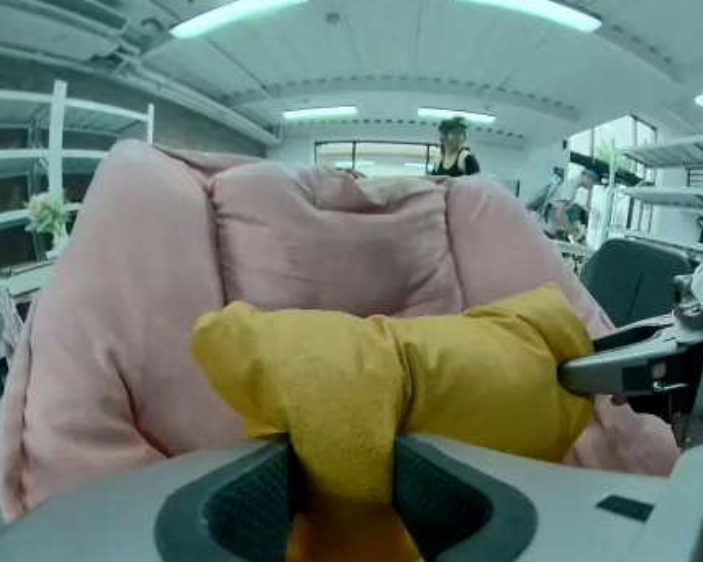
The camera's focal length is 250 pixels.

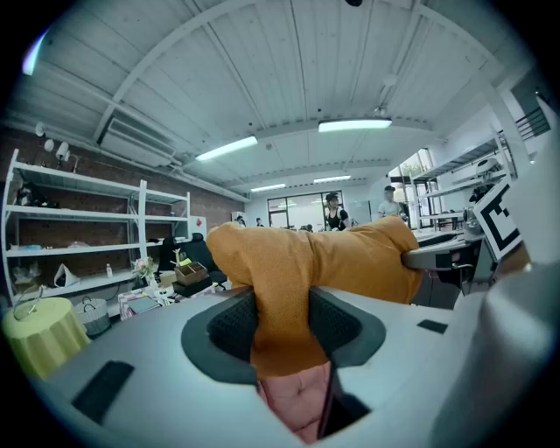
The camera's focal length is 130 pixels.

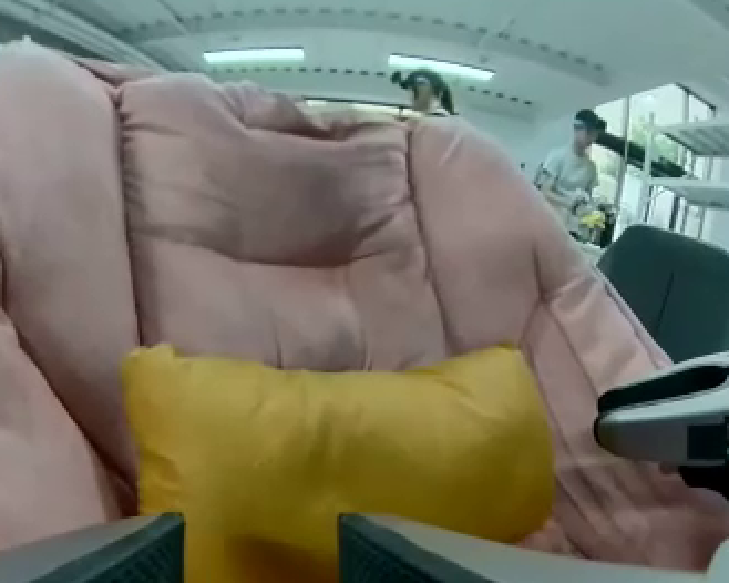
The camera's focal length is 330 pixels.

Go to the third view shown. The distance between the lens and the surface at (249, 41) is 344.7 centimeters.
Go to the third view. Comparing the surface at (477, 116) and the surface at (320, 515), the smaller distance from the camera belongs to the surface at (320, 515).
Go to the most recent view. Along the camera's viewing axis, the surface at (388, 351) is 36.5 centimeters out.
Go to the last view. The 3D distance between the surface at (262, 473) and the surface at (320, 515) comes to 3.7 centimeters.
